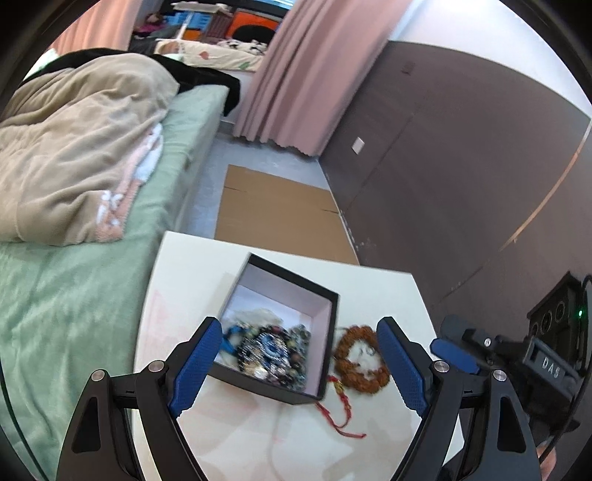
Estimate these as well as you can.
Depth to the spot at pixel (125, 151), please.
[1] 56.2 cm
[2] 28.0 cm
[2] 28.0 cm
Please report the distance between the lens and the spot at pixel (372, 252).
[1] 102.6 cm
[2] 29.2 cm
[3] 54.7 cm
[1] 102.6 cm
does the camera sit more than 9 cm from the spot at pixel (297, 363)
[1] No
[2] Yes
[2] Yes
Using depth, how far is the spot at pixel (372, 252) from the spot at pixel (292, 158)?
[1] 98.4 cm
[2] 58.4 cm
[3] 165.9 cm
[1] 98.4 cm
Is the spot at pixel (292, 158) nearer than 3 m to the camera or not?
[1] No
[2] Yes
[2] Yes
